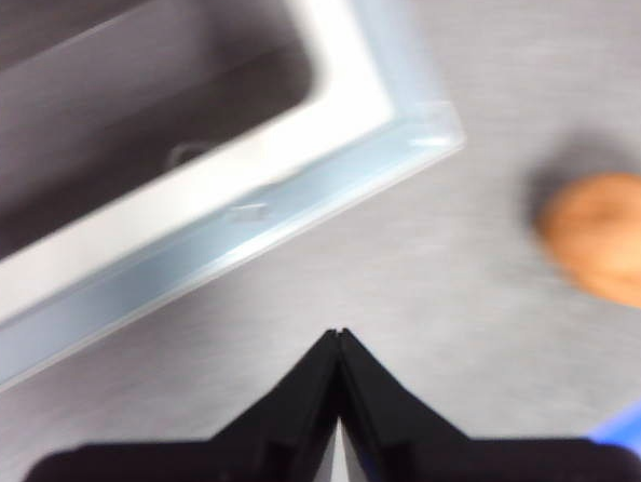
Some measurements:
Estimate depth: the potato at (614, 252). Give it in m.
0.238 m
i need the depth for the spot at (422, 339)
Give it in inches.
11.0 in
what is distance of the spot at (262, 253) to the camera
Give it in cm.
25.2 cm
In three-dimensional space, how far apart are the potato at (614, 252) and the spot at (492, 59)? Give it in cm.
11.6 cm
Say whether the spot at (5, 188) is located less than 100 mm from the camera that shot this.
no
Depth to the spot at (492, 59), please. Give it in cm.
25.6 cm
